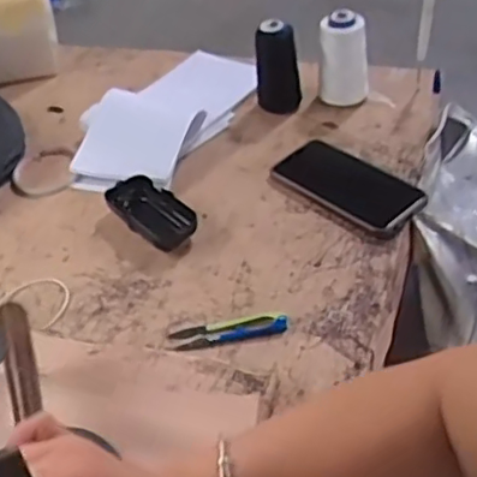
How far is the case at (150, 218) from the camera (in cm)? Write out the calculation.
Edges: (117, 182), (187, 240)
Actual size across the view ~ 9.3 cm
Size in the image = sqrt((187 - 117)**2 + (240 - 182)**2) = 91 px
Focal length ~ 720 px
Depth = focal length * actual size / size in the image = 720 * 9.3 / 91 = 73.6 cm
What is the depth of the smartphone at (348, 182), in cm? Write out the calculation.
Edges: (290, 154), (409, 219)
Actual size across the view ~ 13.8 cm
Size in the image = sqrt((409 - 290)**2 + (219 - 154)**2) = 136 px
Depth = focal length * actual size / size in the image = 720 * 13.8 / 136 = 73.1 cm
